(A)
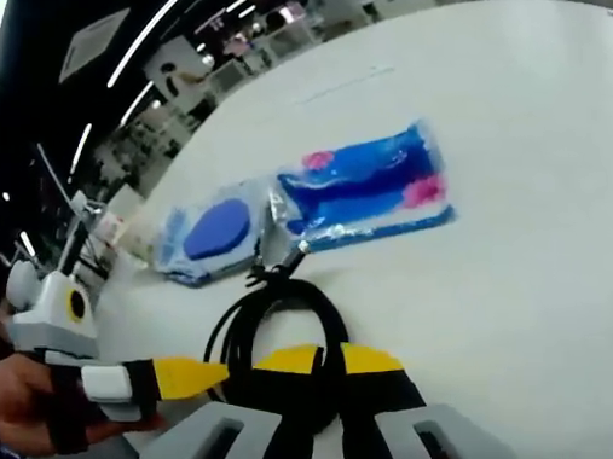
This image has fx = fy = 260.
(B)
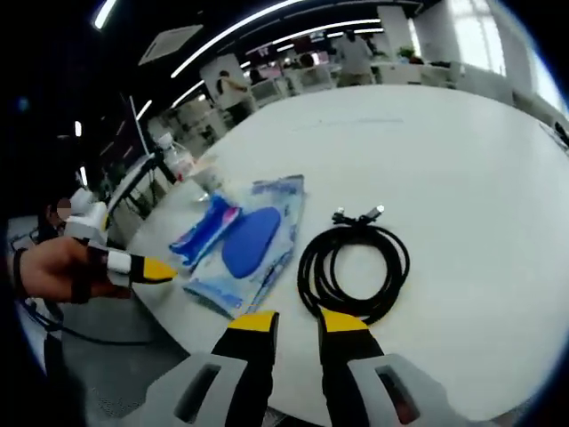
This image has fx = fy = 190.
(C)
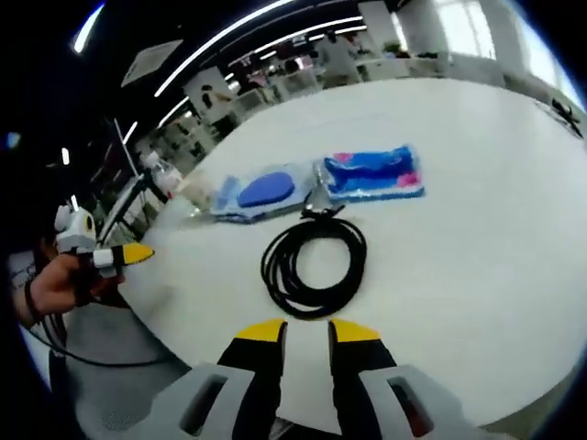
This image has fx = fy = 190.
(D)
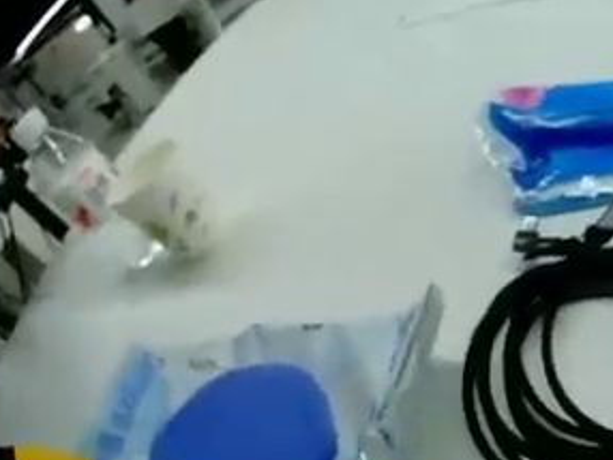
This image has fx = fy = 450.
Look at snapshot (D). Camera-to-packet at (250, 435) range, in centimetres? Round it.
The camera is 17 cm from the packet at (250, 435).
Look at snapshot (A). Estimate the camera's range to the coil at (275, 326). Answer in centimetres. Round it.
It's about 17 cm away.
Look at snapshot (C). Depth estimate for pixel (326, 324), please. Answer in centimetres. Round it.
Pixel (326, 324) sits about 16 cm away.
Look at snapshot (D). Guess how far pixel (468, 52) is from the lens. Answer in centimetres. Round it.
I'd say 37 cm.
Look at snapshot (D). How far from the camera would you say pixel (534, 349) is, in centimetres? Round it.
17 cm, roughly.
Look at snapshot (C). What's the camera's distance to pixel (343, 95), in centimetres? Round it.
Its depth is about 64 cm.
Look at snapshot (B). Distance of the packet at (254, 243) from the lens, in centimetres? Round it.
Estimated at 24 cm.
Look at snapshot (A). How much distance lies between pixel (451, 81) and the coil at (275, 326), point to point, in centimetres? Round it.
That's roughly 33 cm.
